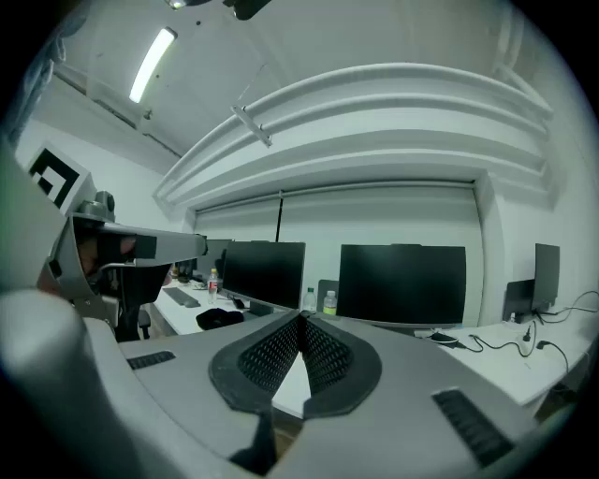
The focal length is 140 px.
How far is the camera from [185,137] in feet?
6.235

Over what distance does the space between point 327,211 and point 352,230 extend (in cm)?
25.9

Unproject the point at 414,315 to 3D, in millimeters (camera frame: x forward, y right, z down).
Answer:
(402, 423, 282)

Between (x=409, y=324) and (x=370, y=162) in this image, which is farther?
(x=370, y=162)

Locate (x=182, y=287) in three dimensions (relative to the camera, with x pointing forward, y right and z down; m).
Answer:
(0.949, -0.991, 0.401)

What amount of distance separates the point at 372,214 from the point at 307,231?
0.535 metres

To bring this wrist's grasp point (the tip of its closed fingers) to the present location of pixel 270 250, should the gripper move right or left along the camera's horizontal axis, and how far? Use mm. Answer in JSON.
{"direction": "left", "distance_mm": 141}

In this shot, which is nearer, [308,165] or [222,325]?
[222,325]

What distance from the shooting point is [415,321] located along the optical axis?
395mm

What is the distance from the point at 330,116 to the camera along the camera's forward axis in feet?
2.311

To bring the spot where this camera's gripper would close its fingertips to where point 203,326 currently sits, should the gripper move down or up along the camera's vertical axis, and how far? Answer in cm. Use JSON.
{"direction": "down", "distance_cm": 30.4}

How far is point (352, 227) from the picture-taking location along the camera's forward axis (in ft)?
3.379

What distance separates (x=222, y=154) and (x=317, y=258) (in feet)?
4.135

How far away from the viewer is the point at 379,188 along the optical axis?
3.262ft

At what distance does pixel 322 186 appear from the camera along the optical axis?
116.2 centimetres

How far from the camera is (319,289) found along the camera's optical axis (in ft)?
2.535

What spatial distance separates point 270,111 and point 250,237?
4.936 feet

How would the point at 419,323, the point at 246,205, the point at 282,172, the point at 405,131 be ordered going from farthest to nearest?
the point at 246,205
the point at 282,172
the point at 405,131
the point at 419,323

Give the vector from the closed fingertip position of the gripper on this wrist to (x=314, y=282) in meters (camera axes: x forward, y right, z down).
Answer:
(0.962, 0.114, 0.275)

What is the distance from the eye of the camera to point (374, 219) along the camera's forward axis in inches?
38.34

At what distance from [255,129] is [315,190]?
672mm

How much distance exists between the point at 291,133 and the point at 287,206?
66.2 cm

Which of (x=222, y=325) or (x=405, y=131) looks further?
(x=405, y=131)

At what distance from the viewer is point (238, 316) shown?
2.162ft

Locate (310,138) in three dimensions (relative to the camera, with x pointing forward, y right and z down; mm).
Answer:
(964, 79, -790)

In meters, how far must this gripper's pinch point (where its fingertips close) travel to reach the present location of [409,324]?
0.570

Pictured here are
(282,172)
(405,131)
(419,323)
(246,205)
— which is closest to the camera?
(419,323)
